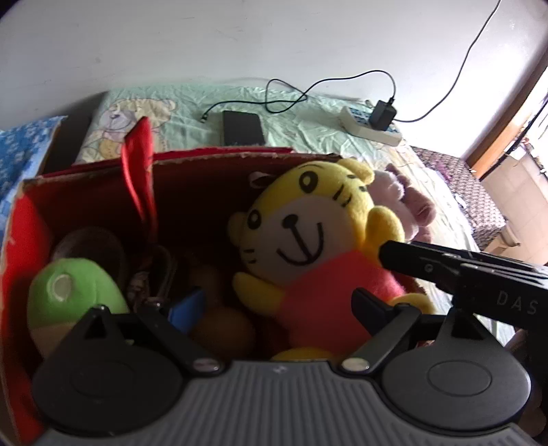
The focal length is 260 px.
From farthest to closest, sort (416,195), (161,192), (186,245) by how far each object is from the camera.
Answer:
1. (416,195)
2. (186,245)
3. (161,192)

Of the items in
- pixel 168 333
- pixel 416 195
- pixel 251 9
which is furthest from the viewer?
pixel 251 9

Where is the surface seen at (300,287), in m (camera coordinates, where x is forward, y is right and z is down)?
(0.180, 0.013, 0.044)

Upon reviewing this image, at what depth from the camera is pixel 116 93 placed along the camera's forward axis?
1.328 feet

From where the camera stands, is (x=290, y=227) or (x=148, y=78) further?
(x=148, y=78)

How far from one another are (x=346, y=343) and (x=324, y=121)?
0.52 meters

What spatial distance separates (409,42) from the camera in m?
0.53

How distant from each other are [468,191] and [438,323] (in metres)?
1.21

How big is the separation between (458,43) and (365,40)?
410 mm

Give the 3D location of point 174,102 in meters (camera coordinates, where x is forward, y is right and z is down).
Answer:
(0.432, -0.216, -0.249)

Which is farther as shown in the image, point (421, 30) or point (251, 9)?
point (421, 30)

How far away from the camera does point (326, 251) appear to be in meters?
0.18

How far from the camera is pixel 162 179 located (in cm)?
17.7

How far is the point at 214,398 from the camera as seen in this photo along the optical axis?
45 mm

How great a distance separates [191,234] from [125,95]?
407 mm

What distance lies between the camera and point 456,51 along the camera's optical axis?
56.7 centimetres

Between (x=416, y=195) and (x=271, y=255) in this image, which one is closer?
(x=271, y=255)

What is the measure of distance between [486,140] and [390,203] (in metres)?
1.35

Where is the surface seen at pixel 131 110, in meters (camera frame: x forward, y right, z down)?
(0.382, -0.285, -0.219)

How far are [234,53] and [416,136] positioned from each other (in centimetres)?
81.5

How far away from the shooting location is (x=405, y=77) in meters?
0.65

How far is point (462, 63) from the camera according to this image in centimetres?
61.5

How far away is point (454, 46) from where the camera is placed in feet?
1.80
